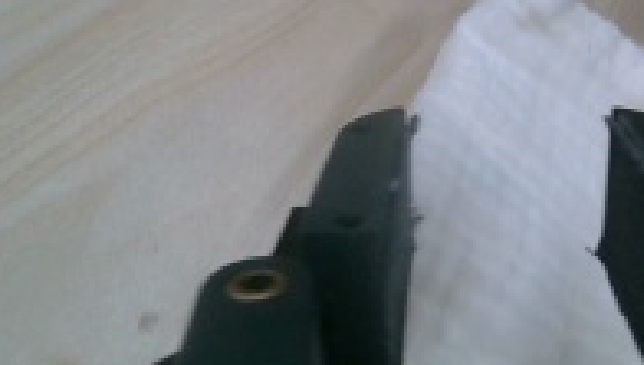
Taking 0.3 m as the threshold, is the folded cloth at <533, 304> beyond it from the camera? True or false?
=> False
Taking 0.096 m as the threshold, is the surface at <93, 251> beyond it from the camera? True or false?
=> True
Taking 0.21 m as the threshold, is the surface at <349, 185> beyond it from the camera? True or false?
=> False
Taking 0.13 m as the threshold, is the surface at <116, 31> beyond it from the camera? True or false?
=> True
Taking 0.2 m as the threshold, is the surface at <514, 254> beyond it from the camera? True or false?
=> False
Taking 0.07 m as the threshold, is the surface at <428, 175> beyond it from the camera? True or false?
=> True
